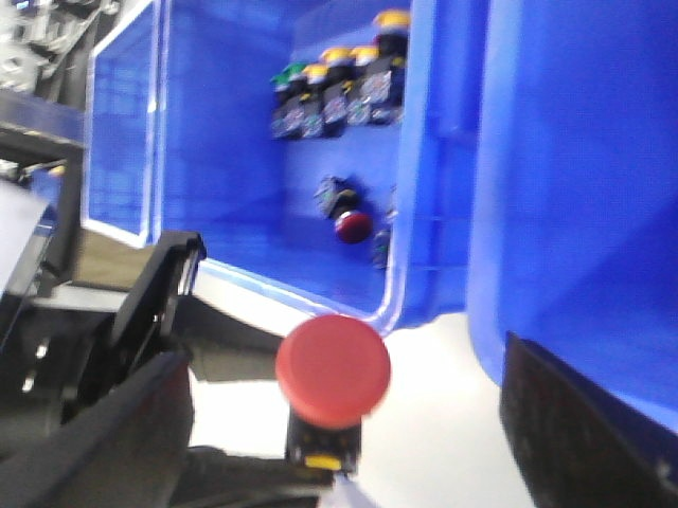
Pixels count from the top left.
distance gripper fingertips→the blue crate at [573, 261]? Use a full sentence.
The straight-line distance between the gripper tips and the blue crate at [573, 261] is 167 millimetres.
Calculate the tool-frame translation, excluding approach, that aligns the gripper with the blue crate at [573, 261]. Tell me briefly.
Go 106 millimetres to the right and 23 millimetres down.
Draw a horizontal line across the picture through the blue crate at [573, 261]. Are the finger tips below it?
Yes.
